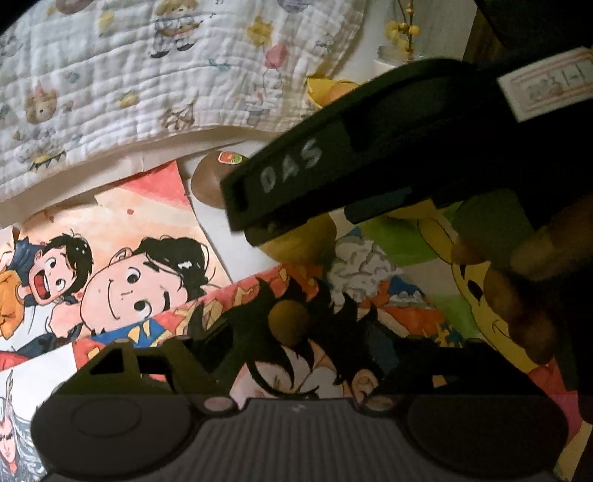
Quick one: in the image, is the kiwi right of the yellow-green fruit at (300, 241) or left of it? Left.
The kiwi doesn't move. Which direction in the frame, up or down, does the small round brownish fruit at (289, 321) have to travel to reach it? Up.
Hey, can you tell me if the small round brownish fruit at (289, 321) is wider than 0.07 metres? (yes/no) No.
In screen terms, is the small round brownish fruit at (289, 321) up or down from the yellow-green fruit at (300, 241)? Down.
